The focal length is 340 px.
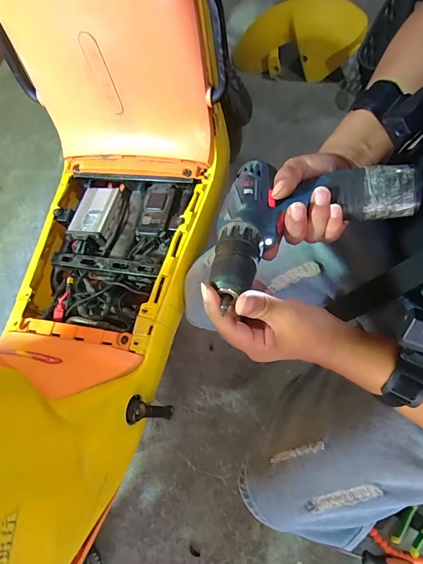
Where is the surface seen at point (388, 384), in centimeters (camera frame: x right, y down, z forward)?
(17.3, 10.1, 30.5)

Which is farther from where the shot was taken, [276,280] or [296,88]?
[296,88]

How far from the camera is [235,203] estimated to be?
1.138 ft

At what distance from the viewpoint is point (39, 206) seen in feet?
3.15

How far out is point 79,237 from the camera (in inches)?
24.39

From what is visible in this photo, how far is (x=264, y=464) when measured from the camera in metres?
0.40

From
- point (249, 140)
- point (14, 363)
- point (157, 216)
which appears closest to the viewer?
point (14, 363)

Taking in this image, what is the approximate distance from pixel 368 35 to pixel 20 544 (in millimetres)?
1177

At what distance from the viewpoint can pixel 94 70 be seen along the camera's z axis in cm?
56.1

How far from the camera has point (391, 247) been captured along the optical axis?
0.41m

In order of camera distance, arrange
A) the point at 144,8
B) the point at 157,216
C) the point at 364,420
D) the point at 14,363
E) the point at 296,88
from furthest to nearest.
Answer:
the point at 296,88
the point at 157,216
the point at 144,8
the point at 14,363
the point at 364,420

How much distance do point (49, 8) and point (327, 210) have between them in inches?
17.67

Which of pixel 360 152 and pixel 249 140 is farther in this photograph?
pixel 249 140

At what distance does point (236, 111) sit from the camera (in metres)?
0.77

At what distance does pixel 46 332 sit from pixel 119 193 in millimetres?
284

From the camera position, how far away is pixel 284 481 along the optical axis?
1.236 ft

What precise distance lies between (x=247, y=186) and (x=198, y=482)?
600 mm

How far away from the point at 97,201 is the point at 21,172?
486 mm

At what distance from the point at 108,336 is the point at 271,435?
0.890 ft

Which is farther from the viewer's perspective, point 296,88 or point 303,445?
point 296,88

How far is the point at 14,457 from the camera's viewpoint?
0.27 metres

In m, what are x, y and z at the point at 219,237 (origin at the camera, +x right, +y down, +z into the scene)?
(0.010, -0.040, 0.333)

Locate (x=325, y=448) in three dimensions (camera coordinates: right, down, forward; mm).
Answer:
(136, 198, 366)
